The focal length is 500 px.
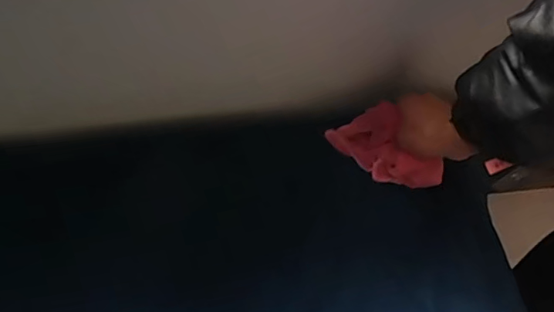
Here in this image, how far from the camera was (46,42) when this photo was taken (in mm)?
551

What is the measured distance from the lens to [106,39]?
1.816 feet

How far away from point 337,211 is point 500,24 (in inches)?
11.85

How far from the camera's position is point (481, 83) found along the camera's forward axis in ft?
1.431

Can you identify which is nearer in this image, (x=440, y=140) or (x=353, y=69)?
(x=440, y=140)

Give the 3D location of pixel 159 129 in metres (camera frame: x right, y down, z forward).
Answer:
(-0.164, -0.037, 0.701)

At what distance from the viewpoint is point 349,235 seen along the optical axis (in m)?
0.666

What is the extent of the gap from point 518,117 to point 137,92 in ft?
1.434

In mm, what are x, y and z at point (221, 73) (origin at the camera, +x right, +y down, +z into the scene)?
(-67, -100, 611)

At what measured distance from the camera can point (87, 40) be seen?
0.555 m

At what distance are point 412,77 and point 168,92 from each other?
0.994 ft

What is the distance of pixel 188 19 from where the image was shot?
534 millimetres

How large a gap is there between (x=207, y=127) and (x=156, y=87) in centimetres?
9.7

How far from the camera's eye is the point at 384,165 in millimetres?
622

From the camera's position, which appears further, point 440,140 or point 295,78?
point 295,78

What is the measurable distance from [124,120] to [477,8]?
18.15 inches

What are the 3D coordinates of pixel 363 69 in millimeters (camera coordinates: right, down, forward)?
(104, -103, 605)

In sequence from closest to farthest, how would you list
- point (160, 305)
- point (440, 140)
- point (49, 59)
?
point (440, 140), point (49, 59), point (160, 305)

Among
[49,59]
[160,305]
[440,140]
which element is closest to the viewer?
[440,140]

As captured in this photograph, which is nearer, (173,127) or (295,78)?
(295,78)

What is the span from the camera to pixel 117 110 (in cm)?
66.4

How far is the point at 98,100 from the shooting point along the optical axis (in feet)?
2.111

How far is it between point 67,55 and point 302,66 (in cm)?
26.9
